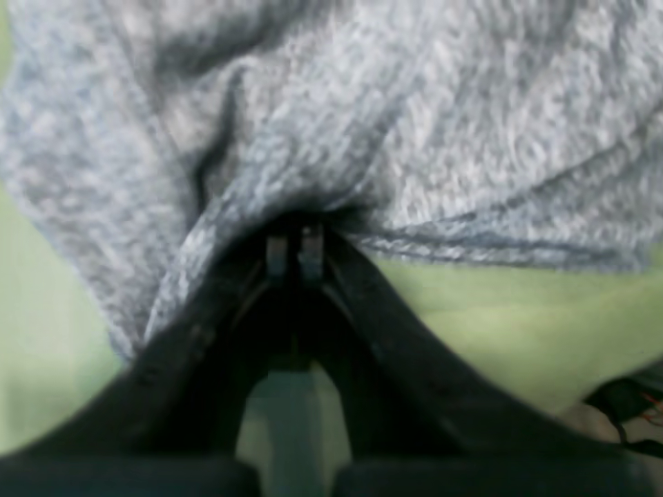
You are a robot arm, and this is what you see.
### I'd like the distance from the camera to the point at 107,358. Use cm. Digits only.
11.3

### How far off is the point at 443,228 from whoever took this picture in cm? Digits only.
11.7

### Tell me how far into the scene the point at 468,351 sits, measured from the camera. Use cm. Digits only.
12.2

### how far away is the point at 115,209 from the camera in this shot
Use cm. Digits only.
10.2

### Estimate, in the real 3D scene, the distance from the point at 628,230 to the point at 449,446. Use cm. Digits only.
11.2

